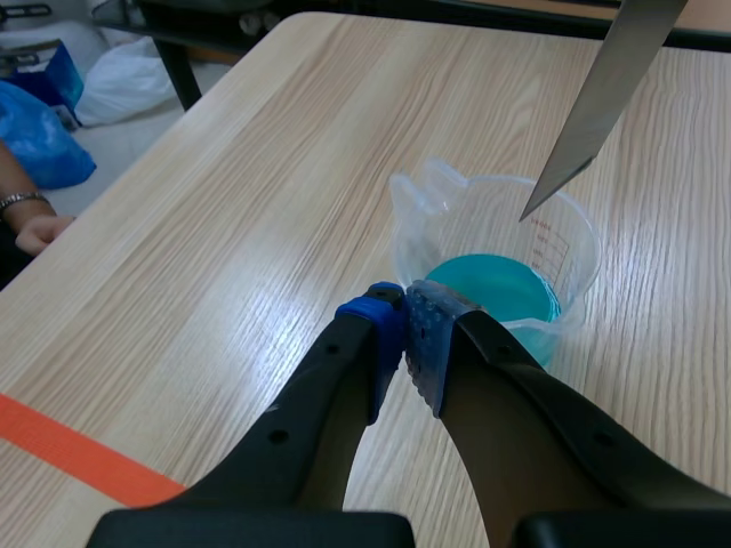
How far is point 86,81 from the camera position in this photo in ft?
6.45

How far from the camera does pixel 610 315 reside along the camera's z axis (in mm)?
278

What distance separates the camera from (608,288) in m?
0.29

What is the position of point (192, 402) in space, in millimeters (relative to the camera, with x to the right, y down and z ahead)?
(-107, 72, 270)

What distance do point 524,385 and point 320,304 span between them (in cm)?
24.0

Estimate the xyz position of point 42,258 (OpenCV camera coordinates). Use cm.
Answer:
(-25.7, -1.9, 34.9)

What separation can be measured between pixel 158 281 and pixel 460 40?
1.332 ft

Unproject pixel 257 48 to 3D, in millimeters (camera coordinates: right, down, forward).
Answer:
(-129, -272, 516)

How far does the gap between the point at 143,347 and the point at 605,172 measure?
1.203 ft

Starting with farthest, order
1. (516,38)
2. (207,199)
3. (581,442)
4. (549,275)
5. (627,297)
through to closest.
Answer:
(516,38)
(207,199)
(627,297)
(549,275)
(581,442)

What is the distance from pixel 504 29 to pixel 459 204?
41.7 centimetres

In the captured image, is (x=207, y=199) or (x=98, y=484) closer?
(x=98, y=484)

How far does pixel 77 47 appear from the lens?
206.2 cm

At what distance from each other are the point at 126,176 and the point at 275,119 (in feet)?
0.48

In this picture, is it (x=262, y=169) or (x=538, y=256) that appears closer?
(x=538, y=256)

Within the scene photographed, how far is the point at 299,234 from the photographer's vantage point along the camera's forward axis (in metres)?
0.34

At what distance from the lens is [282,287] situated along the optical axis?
0.31 meters

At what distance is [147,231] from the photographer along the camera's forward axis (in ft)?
1.17

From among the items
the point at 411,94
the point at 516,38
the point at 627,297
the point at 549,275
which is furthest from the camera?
the point at 516,38

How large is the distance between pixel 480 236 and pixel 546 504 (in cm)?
20.7

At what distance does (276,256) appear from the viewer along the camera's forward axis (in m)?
0.33

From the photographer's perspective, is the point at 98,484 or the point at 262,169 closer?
the point at 98,484

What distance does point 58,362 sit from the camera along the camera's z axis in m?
0.29
